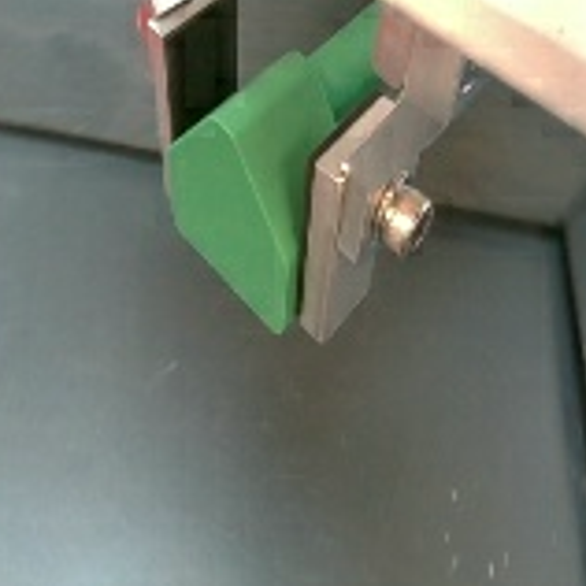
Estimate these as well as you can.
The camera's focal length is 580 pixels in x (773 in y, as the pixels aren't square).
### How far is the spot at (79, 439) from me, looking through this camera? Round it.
9 in.

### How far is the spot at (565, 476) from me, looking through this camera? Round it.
9 in.

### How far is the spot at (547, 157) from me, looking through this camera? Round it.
11 in.

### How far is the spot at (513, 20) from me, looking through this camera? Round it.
3 in.

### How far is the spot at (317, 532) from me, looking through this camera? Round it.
9 in.

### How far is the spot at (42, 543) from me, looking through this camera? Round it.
8 in.

